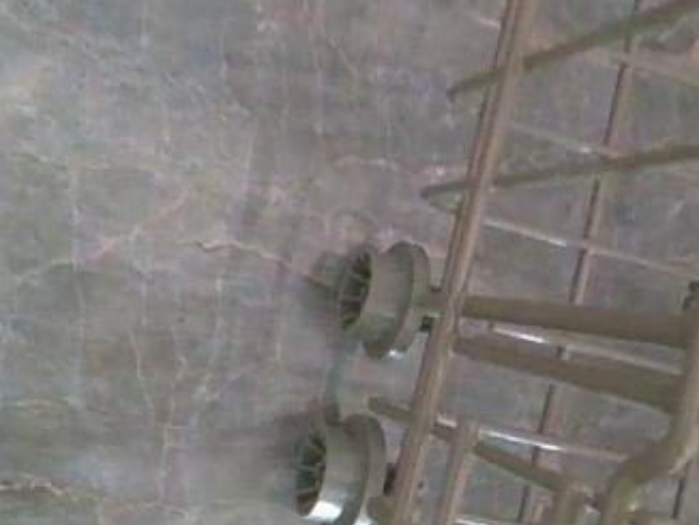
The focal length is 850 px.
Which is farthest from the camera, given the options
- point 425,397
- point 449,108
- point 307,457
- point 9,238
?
point 449,108

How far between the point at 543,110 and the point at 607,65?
0.108 feet

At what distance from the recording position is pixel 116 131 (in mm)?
241

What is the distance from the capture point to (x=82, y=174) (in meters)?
0.24

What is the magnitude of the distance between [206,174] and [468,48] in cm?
9.7

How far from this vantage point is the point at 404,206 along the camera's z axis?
0.27 meters

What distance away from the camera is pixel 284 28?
0.844 feet

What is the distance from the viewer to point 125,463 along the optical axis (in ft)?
0.79

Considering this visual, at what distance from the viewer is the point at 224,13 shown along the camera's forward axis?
0.824ft

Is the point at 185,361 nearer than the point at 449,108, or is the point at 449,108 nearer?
the point at 185,361

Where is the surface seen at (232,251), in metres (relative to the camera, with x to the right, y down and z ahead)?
(-0.034, -0.003, 0.252)

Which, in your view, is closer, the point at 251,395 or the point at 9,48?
the point at 9,48

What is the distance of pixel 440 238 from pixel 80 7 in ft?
0.41

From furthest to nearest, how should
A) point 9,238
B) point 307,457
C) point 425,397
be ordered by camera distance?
point 307,457
point 9,238
point 425,397

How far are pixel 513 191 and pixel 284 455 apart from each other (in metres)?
0.12

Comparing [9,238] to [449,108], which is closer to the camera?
[9,238]

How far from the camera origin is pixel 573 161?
291 mm

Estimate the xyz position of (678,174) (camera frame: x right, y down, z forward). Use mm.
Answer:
(121, -32, 299)

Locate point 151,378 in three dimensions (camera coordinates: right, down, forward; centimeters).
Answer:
(-5.5, 3.3, 24.4)

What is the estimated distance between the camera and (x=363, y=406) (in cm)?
26.5

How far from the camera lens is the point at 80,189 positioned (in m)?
0.24

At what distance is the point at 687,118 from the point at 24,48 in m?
0.23

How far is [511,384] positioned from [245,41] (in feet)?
0.46
